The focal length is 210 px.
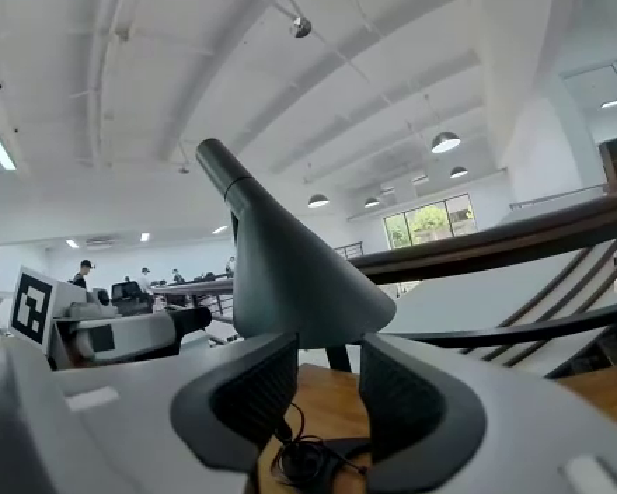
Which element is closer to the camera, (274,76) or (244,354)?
(244,354)

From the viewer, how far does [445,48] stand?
2.33 metres

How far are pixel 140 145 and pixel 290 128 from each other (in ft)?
10.68

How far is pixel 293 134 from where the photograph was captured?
4640 millimetres

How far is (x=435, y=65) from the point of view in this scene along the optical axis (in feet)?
9.02

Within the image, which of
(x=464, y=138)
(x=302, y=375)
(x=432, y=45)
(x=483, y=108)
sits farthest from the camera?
(x=464, y=138)

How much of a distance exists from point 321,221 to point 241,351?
261.61 inches

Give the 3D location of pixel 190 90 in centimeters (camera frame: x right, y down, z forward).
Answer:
(-199.8, -249.2, 274.3)

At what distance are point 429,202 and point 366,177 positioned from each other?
7.285 feet

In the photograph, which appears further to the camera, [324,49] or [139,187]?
[139,187]

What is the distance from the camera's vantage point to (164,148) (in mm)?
3917

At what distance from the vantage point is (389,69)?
2.91m

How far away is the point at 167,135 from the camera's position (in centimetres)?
358.2

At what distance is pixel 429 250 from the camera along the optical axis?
1.423 feet

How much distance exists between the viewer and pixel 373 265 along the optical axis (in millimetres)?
536

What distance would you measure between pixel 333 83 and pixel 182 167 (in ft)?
12.08

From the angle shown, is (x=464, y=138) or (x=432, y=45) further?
(x=464, y=138)

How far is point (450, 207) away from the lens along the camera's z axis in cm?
583.0

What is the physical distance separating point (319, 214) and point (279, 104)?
360.2 centimetres

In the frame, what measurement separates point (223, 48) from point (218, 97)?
0.99m

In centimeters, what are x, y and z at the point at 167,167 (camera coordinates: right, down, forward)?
(-331.9, -177.7, 432.8)

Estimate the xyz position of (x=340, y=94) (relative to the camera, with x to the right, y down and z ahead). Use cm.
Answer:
(57.0, -296.0, 351.7)

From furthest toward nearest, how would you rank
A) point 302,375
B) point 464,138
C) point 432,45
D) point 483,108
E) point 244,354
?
point 464,138 → point 483,108 → point 432,45 → point 302,375 → point 244,354
